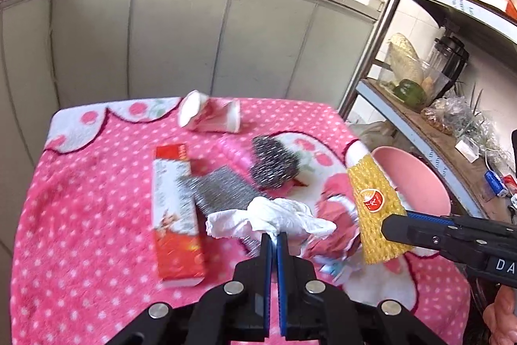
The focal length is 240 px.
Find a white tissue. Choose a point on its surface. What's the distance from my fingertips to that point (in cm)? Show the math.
Where the fingertips would meet: pixel (274, 243), depth ≈ 13.1 cm
White tissue: pixel (279, 215), depth ≈ 12.5 cm
Ahead = object depth - fingertip depth = 12.5 - 13.1 = -0.6 cm
Right of the fingertips ≈ 0.3 cm
Down from the fingertips ≈ -1.7 cm
Distance = √(ahead² + right² + down²) = √((-0.6)² + 0.3² + (-1.7)²) = 1.8 cm
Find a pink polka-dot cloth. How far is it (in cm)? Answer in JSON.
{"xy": [84, 265], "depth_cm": 16.0}
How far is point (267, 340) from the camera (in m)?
0.167
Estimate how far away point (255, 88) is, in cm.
114.7
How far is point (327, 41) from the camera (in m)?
1.060
